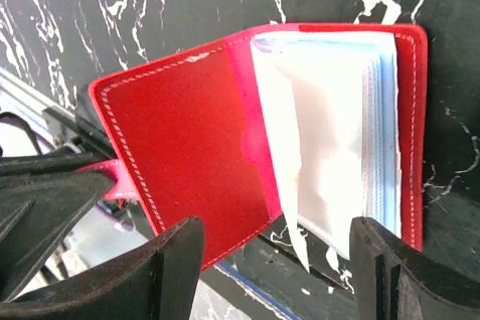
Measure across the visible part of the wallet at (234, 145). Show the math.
Actual size ≈ 12.2 cm
Opposite edges: (115, 148), (422, 142)
Apparent size = √((422 - 115)² + (148 - 142)²) = 307 px
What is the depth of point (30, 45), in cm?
39.3
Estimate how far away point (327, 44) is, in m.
0.16
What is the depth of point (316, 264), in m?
0.25
